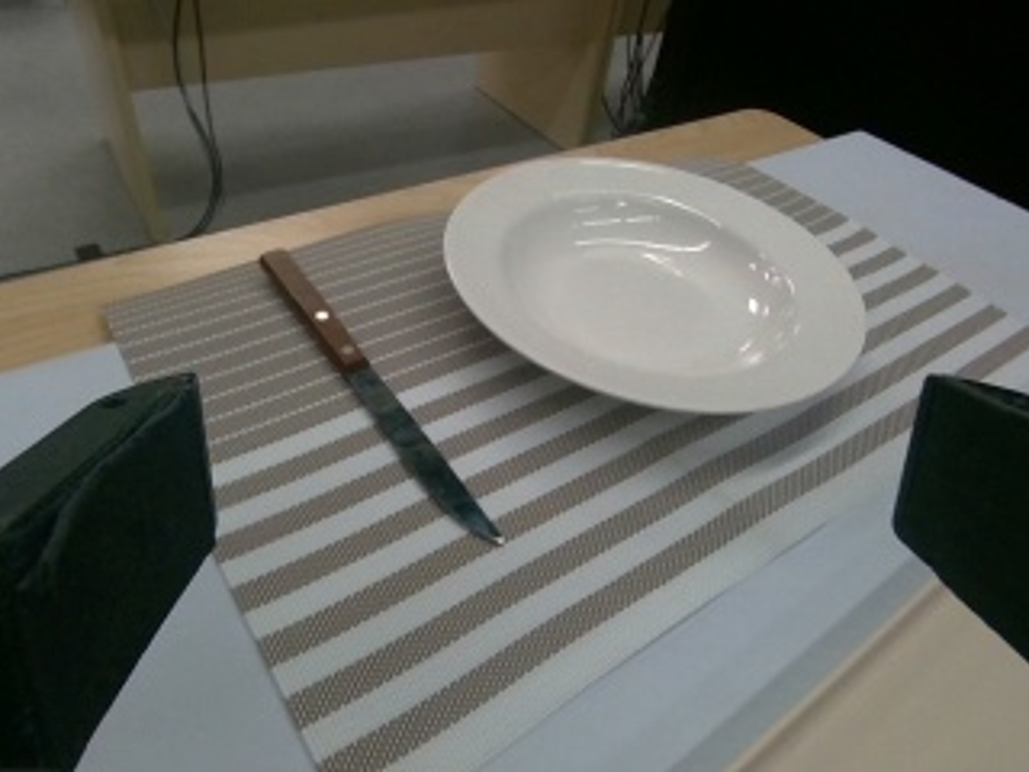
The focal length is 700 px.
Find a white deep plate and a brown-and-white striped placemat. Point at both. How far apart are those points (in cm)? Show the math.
White deep plate: at (651, 275), depth ≈ 39.6 cm
Brown-and-white striped placemat: at (329, 641), depth ≈ 23.5 cm
Offset across the image ≈ 21.0 cm
Depth offset = 39.6 - 23.5 = 16.1 cm
Total distance = sqrt(offset across the image^2 + depth offset^2) = sqrt(21.0^2 + 16.1^2) = 26.5 cm
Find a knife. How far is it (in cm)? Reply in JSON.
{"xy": [377, 394], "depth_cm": 31.5}
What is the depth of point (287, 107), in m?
2.079
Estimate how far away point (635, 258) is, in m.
0.406
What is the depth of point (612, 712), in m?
0.228
